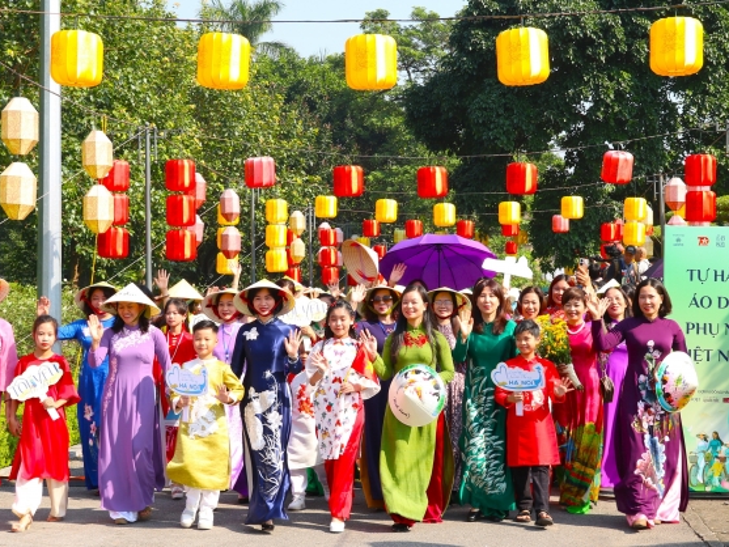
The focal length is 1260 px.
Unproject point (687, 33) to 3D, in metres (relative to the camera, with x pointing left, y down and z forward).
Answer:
(-3.27, -2.43, 12.79)

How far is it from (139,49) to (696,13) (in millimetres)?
14290

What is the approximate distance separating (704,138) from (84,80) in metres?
22.4

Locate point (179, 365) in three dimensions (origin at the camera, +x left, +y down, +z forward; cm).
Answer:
(126, 63, 856)

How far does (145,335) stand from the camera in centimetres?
874

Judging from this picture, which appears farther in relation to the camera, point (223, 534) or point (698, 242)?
point (698, 242)

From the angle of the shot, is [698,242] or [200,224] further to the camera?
[200,224]

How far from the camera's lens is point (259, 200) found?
35.7 m

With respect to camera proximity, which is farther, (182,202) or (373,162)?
(373,162)

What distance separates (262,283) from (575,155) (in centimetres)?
2425

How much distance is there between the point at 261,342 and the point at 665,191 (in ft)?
58.6

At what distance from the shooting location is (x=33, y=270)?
3136 centimetres

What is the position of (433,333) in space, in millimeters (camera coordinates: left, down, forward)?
(-468, 402, 8516)

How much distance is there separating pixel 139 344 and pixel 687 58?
22.8ft

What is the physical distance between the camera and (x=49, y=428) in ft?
27.4

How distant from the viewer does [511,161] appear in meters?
31.4

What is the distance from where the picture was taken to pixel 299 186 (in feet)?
124

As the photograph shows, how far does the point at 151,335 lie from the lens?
8.79 metres

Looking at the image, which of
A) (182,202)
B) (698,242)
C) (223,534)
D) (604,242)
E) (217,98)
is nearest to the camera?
(223,534)

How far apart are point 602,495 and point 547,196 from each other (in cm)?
2361

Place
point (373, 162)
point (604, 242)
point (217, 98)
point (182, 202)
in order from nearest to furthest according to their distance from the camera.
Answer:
point (182, 202) < point (604, 242) < point (217, 98) < point (373, 162)

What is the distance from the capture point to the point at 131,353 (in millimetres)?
8602

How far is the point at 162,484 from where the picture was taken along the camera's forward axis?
9120mm
